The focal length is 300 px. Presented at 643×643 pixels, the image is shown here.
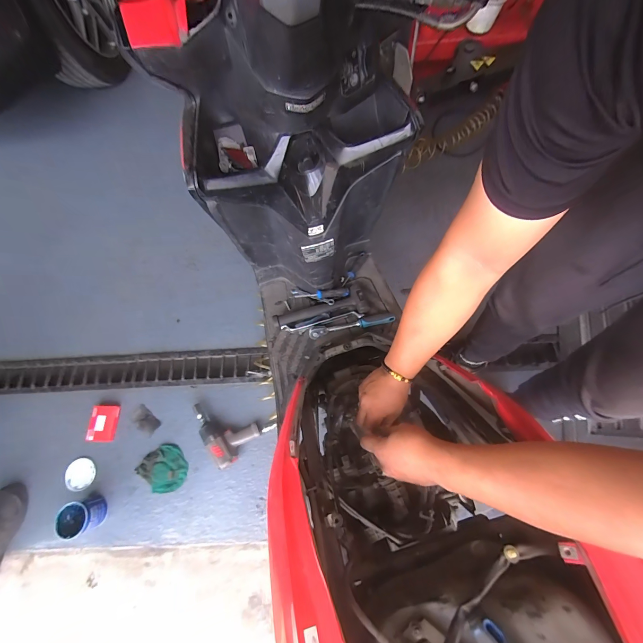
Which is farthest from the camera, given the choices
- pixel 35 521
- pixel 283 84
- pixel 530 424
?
pixel 35 521

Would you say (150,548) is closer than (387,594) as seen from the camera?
No

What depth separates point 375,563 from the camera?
1.355 feet

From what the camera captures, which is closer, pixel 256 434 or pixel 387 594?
pixel 387 594

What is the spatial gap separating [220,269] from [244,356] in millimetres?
411

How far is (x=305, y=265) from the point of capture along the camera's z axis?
2.544 ft

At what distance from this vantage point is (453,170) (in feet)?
4.473

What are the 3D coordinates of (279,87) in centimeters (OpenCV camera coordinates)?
(-5.2, -28.9, 36.6)

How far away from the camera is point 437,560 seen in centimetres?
38.8

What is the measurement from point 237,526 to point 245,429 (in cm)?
30.3

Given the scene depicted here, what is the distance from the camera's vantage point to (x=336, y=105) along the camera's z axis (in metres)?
0.462

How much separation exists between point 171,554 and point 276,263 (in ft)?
3.260

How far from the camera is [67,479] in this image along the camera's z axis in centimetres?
103.5

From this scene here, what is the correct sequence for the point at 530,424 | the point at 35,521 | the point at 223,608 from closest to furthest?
the point at 530,424 → the point at 223,608 → the point at 35,521

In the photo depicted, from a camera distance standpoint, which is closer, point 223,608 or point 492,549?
point 492,549

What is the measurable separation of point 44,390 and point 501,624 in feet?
4.986

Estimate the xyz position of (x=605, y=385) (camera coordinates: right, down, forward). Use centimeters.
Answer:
(53.6, 12.2, 55.8)

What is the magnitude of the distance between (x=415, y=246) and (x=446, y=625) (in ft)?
4.114

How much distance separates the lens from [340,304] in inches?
33.76

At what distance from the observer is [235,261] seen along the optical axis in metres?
1.286

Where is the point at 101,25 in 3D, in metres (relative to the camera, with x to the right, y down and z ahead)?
(-1.148, -1.543, 1.542)

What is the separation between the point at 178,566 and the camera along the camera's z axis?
94.6cm

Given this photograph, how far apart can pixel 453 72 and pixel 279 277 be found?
1096mm
